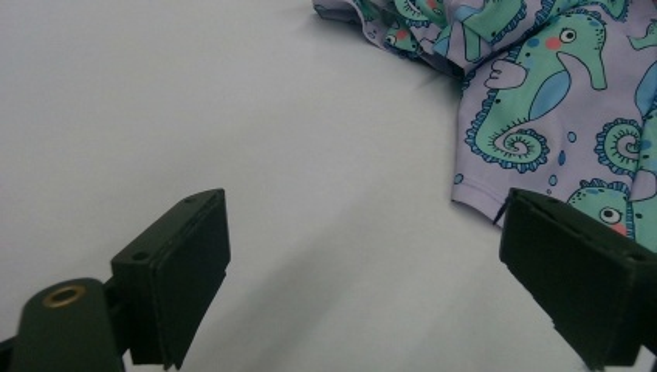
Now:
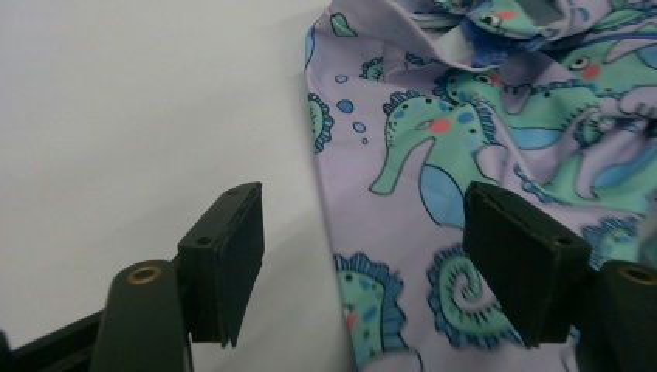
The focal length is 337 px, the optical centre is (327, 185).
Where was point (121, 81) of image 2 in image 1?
[116, 66]
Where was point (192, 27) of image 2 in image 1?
[172, 28]
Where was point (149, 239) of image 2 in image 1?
[145, 170]
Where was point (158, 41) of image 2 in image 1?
[145, 38]
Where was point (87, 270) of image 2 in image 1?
[96, 192]
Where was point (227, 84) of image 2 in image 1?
[202, 66]
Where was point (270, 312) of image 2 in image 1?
[242, 215]
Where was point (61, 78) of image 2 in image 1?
[67, 65]
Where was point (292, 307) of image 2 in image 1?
[259, 211]
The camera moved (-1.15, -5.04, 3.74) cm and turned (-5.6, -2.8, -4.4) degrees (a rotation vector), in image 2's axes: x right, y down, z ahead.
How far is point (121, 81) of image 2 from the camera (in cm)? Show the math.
Same point in image 1: (116, 66)
Lens distortion: small
With the camera's turn undone = (116, 66) rotated by (5.6, 2.8, 4.4) degrees = (141, 16)
Parallax in y = 16 - 81 = -65 px
Pixels from centre = 16 - 185 = -169 px
Depth = (focal length * move down - pixels from centre * move ahead) / parallax = (337 * (-5.04) - (-169) * 3.74) / (-65) = (-1698.48 - (-632.06)) / (-65) = -1066.42 / (-65) = 16.4 cm
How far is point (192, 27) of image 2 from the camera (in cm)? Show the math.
Same point in image 1: (172, 28)
Lens distortion: small
With the camera's turn undone = (172, 28) rotated by (5.6, 2.8, 4.4) degrees = (198, -22)
Parallax in y = -22 - 27 = -49 px
Pixels from centre = -22 - 185 = -207 px
Depth = (focal length * move down - pixels from centre * move ahead) / parallax = (337 * (-5.04) - (-207) * 3.74) / (-49) = (-1698.48 - (-774.18)) / (-49) = -924.3 / (-49) = 18.9 cm
